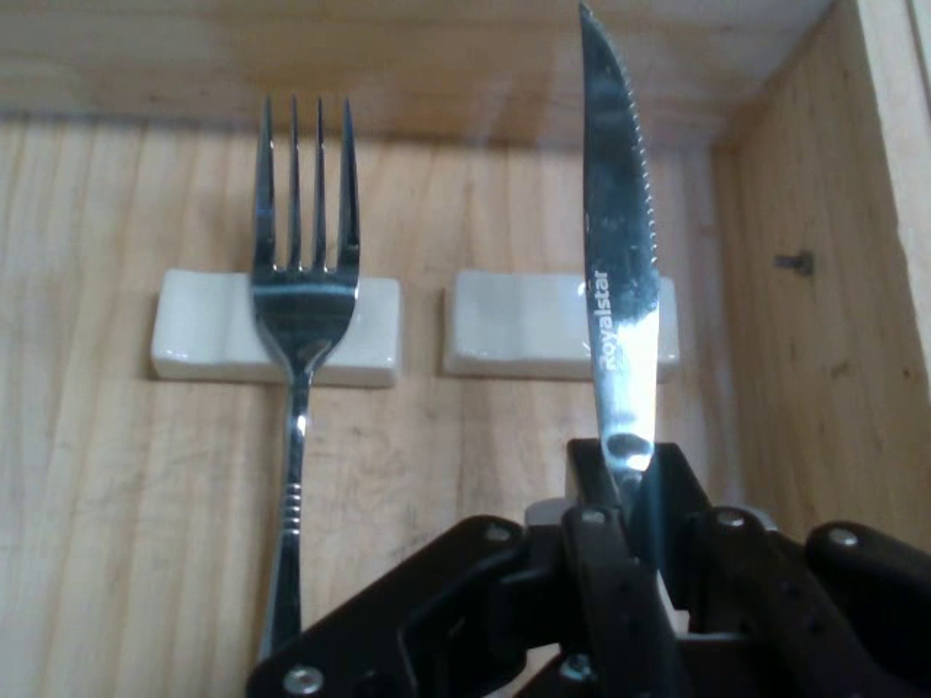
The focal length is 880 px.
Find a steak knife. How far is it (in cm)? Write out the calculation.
Pixel: (617, 277)
Edges: (585, 254), (655, 251)
Size in pixels = √((655 - 585)² + (254 - 251)²) = 70 px
Physical size ≈ 1.4 cm
Distance from the camera = focal length · physical size / size in pixels = 880 · 1.4 / 70 = 17.6 cm
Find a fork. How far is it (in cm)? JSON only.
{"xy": [301, 314], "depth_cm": 26.9}
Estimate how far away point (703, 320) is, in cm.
30.3
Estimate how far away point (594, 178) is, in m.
0.187
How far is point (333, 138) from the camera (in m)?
0.307
